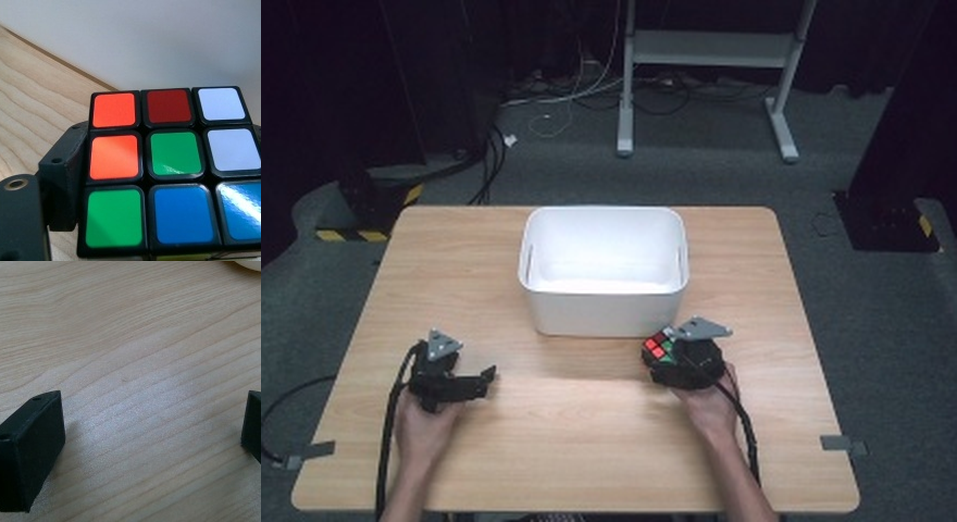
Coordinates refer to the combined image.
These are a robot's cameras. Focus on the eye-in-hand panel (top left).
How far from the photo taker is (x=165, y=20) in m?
0.085

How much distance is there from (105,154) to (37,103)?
104 millimetres

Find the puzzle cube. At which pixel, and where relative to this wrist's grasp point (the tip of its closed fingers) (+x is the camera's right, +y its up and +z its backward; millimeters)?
(172, 168), offset (-3, -6, 36)

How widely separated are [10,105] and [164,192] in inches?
5.41

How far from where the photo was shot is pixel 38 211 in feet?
0.191

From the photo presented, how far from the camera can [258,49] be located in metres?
0.076

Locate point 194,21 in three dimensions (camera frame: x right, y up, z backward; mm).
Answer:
(22, 37, -79)

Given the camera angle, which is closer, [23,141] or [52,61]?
[23,141]

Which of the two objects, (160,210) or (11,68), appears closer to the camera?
(160,210)

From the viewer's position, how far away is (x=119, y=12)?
97 millimetres

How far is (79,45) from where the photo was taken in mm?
139

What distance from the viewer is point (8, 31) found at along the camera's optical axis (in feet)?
0.705

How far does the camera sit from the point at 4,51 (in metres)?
0.199

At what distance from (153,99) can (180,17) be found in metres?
0.030

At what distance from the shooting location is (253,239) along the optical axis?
61 mm

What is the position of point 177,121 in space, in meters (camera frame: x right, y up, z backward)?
(0.017, 0.003, -0.085)
